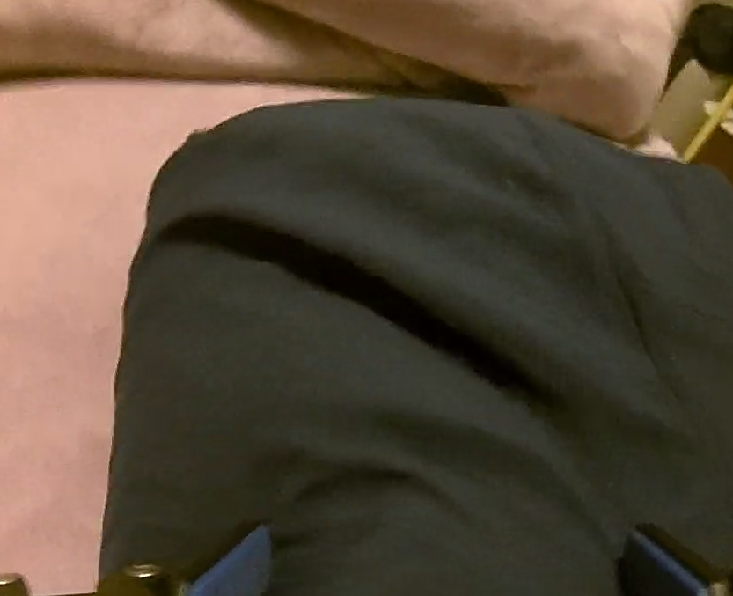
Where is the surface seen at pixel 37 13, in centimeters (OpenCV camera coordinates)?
(-31.6, -27.6, 52.8)

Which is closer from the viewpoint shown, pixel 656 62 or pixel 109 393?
pixel 109 393

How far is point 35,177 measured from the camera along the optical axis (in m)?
0.425

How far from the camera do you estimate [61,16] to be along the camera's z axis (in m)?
0.535

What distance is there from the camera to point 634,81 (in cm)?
62.9

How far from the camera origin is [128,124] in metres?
0.503

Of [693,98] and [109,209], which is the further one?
[693,98]

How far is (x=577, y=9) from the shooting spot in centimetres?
58.7

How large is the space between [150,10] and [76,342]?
0.394 metres

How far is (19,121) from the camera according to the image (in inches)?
19.31

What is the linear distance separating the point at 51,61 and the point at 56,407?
0.436 meters

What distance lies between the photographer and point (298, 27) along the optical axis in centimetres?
61.0

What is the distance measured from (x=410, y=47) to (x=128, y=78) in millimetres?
274

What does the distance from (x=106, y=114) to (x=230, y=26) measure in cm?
15.4

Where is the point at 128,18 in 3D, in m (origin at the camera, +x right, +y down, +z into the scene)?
(-0.228, -0.267, 0.555)

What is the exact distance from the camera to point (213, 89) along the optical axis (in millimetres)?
582

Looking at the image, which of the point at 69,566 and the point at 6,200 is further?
the point at 6,200

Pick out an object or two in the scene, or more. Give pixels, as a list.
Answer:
- dark navy soft-knit garment [446, 327]
